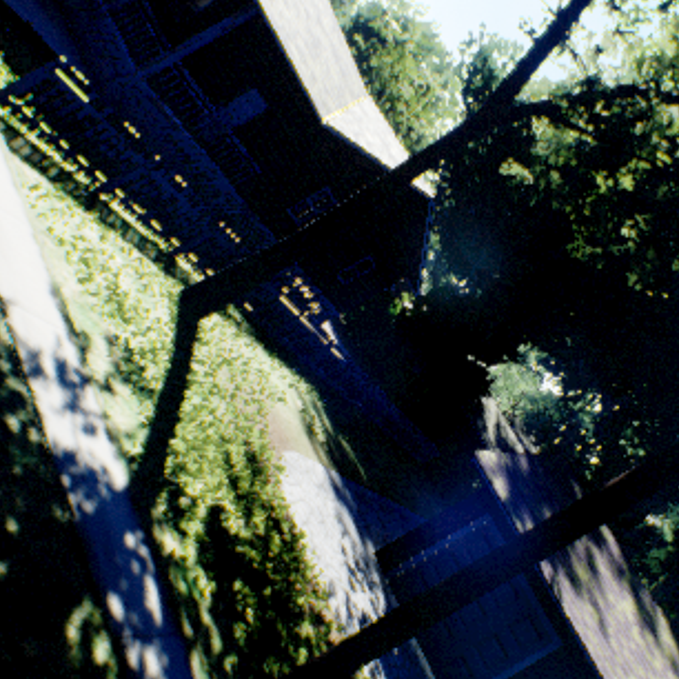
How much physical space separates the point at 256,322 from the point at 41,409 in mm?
12246

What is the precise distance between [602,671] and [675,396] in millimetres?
35567

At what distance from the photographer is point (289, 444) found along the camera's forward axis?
16.4 m

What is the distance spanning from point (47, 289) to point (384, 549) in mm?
10810

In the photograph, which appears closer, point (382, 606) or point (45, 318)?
point (45, 318)

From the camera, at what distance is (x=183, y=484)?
10198mm

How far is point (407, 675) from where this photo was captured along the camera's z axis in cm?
1434

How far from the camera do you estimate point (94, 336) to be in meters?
10.5

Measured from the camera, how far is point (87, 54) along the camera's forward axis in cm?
1935

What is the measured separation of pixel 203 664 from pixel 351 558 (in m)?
8.18

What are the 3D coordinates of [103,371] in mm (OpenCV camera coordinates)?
(-3000, 460, 10077)

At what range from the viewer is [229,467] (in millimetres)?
11964

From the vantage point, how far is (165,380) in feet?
38.9

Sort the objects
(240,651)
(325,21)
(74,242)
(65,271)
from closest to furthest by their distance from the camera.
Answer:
(240,651) < (65,271) < (74,242) < (325,21)

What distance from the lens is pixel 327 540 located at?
14754 mm

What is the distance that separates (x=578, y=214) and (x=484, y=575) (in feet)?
40.3

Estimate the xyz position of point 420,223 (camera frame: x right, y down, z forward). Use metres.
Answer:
(3.39, -4.60, 28.48)

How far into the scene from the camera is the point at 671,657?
17455mm

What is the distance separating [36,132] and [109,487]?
7.36 m

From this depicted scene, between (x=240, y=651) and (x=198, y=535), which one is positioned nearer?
(x=240, y=651)

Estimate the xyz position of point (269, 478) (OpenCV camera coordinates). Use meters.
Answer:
(-1.22, 2.65, 13.73)

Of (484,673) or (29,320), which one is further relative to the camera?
(484,673)

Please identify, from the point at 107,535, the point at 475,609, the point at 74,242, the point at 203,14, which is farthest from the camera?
the point at 203,14
